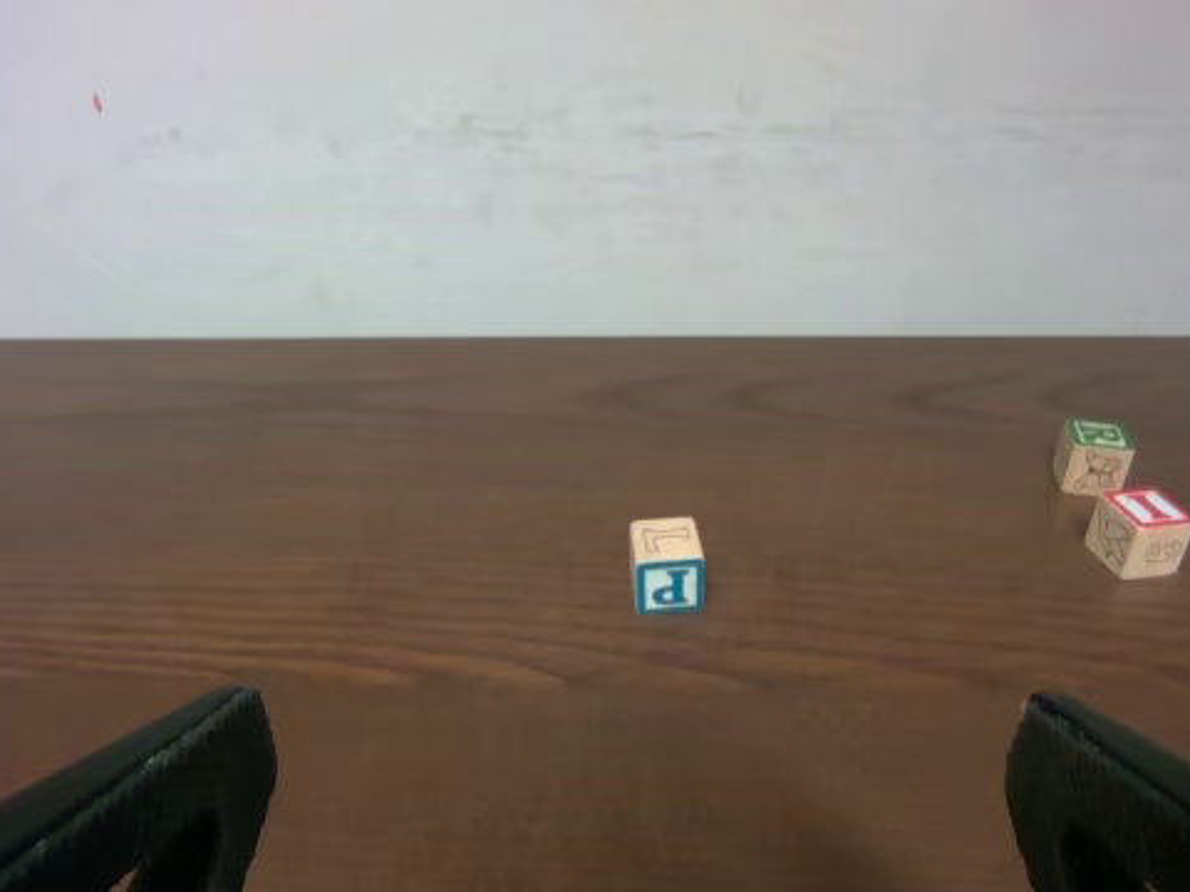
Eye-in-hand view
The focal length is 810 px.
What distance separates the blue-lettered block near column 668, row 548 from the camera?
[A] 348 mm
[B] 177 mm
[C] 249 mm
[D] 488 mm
A
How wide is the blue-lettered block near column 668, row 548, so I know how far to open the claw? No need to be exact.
31 mm.
